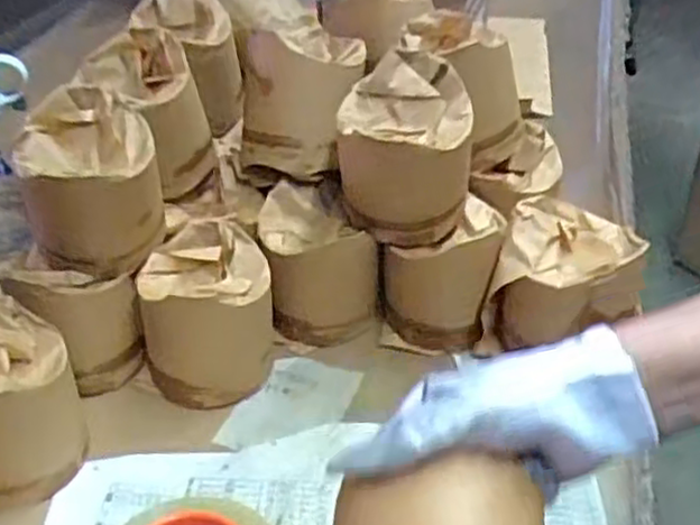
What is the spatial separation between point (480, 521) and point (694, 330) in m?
0.139

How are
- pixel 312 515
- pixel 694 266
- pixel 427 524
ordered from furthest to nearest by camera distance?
pixel 694 266
pixel 312 515
pixel 427 524

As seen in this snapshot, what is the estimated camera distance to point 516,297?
2.075 ft

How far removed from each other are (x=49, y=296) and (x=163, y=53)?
24.0cm

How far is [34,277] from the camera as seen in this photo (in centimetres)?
59.8

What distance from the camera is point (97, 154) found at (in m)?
0.610

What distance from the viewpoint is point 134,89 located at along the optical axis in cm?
68.2

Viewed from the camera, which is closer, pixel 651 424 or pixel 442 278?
pixel 651 424

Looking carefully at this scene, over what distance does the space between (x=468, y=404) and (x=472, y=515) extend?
0.159 ft

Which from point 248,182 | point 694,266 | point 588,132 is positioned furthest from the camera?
point 694,266

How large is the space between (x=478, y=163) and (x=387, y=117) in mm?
126

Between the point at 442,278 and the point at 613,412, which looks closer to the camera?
the point at 613,412

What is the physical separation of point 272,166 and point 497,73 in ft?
0.700

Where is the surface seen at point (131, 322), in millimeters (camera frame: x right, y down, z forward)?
(-179, 49, 648)

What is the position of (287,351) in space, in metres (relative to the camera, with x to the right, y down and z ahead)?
(-0.055, 0.079, 0.704)

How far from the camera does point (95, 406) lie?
0.651 m

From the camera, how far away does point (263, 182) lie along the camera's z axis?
742mm

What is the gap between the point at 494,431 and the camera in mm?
365

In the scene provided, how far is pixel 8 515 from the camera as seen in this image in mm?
549

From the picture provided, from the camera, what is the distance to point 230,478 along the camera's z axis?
1.923ft

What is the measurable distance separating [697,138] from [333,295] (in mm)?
2214

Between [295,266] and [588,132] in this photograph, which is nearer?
[295,266]

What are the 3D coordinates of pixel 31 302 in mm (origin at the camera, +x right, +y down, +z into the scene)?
(-244, 31, 602)
